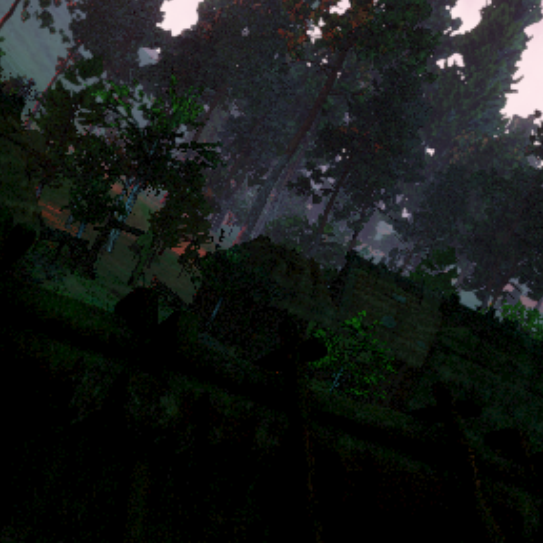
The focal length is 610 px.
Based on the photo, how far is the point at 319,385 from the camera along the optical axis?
38.3 meters

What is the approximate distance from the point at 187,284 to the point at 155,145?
12.4 m

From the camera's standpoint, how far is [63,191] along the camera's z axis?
2216 inches

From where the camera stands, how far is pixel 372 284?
44.5 m

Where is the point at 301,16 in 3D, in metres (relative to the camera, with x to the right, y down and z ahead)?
(3.72, -30.77, 70.79)

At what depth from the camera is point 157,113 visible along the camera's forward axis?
146 ft

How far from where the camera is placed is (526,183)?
82.6 m

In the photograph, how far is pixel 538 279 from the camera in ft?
248

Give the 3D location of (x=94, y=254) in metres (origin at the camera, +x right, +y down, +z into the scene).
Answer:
(-10.97, -1.05, 36.79)

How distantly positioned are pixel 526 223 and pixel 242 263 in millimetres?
49948

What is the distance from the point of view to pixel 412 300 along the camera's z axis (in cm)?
4483

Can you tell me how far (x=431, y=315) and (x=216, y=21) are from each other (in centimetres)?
4623

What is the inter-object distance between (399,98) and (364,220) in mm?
15707

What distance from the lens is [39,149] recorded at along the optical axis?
55442 mm

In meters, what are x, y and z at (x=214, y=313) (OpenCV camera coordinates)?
(-3.58, 2.28, 37.08)

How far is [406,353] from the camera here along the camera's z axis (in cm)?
4213
